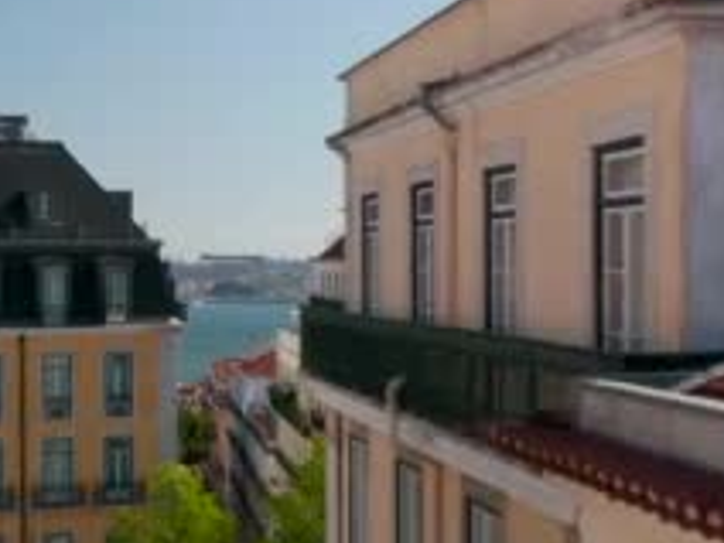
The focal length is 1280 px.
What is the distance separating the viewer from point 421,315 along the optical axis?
15.0 m

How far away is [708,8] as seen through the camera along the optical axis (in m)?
9.39

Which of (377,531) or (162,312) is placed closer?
(377,531)

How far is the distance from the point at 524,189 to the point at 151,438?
33.4 m

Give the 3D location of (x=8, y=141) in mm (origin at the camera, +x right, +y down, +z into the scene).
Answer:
(-13093, -4846, 46472)

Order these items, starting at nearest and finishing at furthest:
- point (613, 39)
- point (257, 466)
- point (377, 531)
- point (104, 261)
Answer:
1. point (613, 39)
2. point (377, 531)
3. point (104, 261)
4. point (257, 466)

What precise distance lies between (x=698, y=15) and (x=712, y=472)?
14.0 feet

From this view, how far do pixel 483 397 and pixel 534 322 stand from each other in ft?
3.19

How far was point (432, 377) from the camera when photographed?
1285 cm

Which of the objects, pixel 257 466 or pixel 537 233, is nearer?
pixel 537 233

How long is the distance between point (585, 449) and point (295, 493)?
115 ft

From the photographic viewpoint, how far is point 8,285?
137 feet

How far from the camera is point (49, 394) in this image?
138 feet

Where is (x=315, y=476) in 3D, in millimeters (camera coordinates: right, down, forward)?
(-1508, 6512, 40871)

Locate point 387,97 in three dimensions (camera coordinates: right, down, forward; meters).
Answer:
(0.28, -2.16, 16.27)

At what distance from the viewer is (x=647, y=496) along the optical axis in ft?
19.2

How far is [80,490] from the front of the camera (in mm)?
42208

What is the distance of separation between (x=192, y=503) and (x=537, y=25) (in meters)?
30.2

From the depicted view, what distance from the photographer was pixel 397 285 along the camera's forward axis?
51.4 ft

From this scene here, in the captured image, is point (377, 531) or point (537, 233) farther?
point (377, 531)

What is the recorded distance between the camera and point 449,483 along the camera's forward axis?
13.5 meters

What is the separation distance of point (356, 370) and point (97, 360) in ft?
94.2

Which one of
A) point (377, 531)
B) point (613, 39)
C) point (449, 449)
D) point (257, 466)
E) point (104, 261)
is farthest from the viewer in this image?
point (257, 466)
